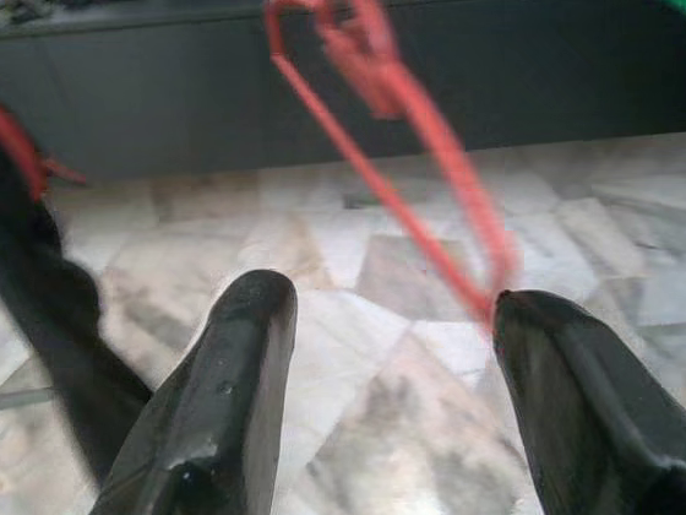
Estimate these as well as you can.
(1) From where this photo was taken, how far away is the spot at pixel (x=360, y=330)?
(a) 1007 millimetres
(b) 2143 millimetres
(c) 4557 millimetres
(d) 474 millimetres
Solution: a
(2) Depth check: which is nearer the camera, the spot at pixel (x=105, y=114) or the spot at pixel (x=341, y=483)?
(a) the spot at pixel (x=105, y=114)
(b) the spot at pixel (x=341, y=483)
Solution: b
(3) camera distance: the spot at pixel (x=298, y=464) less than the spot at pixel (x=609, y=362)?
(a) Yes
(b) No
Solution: b
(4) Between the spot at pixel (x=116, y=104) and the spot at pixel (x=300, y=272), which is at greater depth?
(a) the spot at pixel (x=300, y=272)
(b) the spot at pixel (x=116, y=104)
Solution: a
